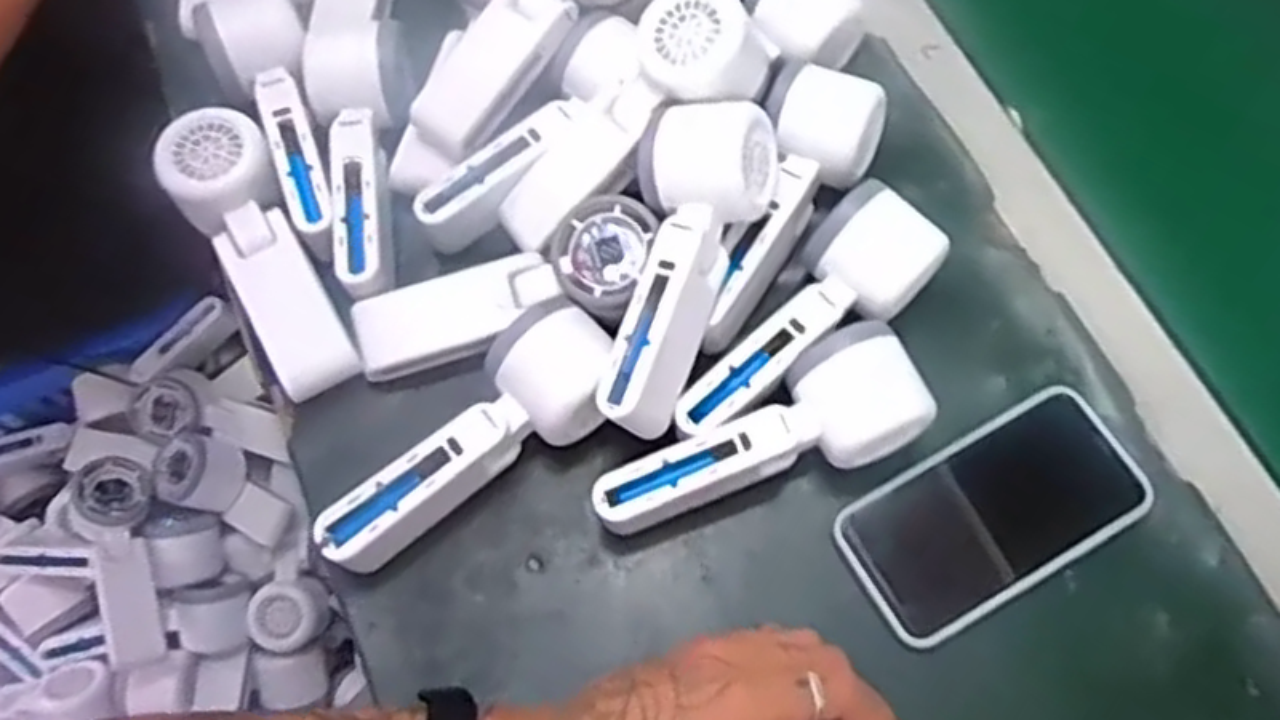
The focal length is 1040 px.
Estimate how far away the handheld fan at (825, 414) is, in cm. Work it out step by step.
Endpoints: (612, 533), (908, 355)
True span ≈ 16.5 cm
Span in pixels = √((908 − 612)² + (533 − 355)²) = 345 px
Distance from the camera = focal length × true span ÷ span in pixels = 1040 × 16.5 ÷ 345 = 49.7 cm
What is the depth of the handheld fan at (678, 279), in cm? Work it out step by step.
Endpoints: (717, 102), (656, 439)
True span ≈ 16.4 cm
Span in pixels = √((717 − 656)² + (439 − 102)²) = 342 px
Distance from the camera = focal length × true span ÷ span in pixels = 1040 × 16.4 ÷ 342 = 49.9 cm
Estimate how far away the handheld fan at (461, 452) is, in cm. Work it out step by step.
Endpoints: (599, 324), (352, 573)
True span ≈ 16.9 cm
Span in pixels = √((599 − 352)² + (573 − 324)²) = 351 px
Distance from the camera = focal length × true span ÷ span in pixels = 1040 × 16.9 ÷ 351 = 50.1 cm
